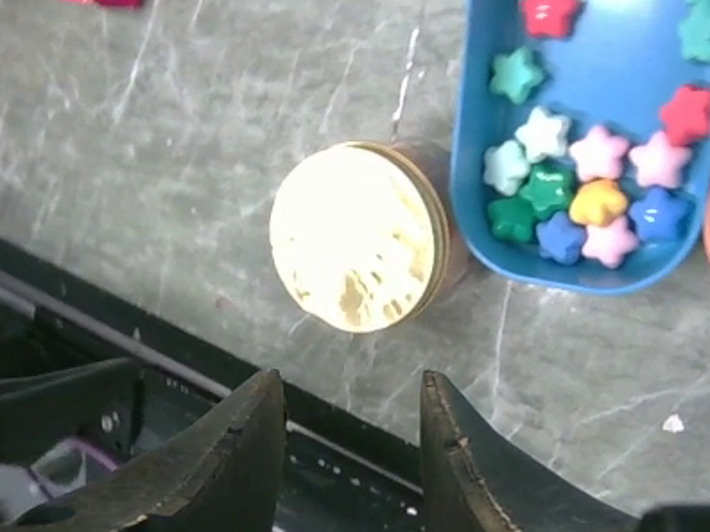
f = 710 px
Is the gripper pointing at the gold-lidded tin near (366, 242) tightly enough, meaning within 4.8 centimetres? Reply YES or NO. NO.
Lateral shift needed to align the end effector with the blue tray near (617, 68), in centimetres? right by 10.6
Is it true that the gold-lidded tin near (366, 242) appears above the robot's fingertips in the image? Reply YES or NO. YES.
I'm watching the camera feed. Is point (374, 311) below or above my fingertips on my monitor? Above.
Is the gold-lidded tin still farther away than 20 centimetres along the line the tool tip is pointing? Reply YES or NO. NO.
